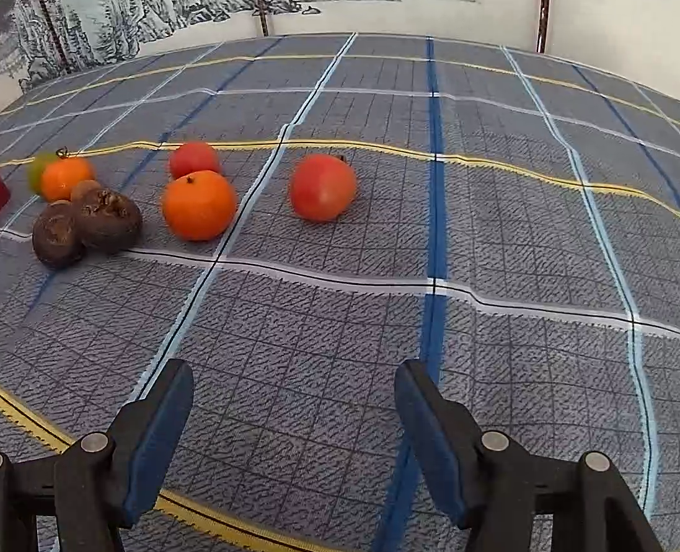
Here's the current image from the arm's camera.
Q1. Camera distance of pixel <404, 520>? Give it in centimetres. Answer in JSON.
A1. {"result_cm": 10.2}

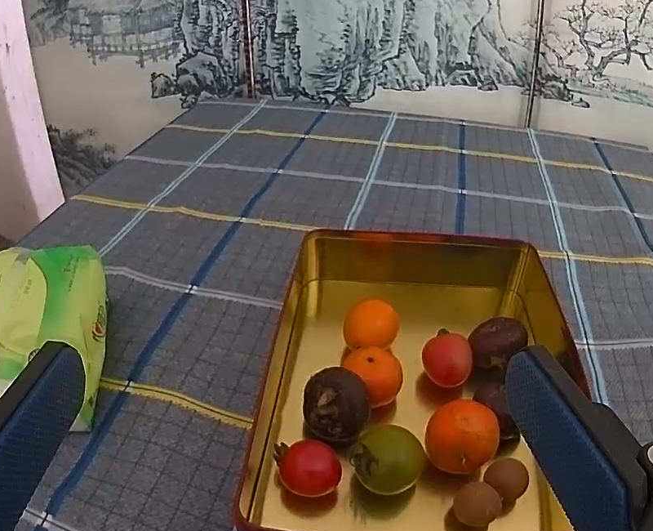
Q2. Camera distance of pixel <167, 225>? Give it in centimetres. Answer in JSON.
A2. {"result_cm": 46.9}

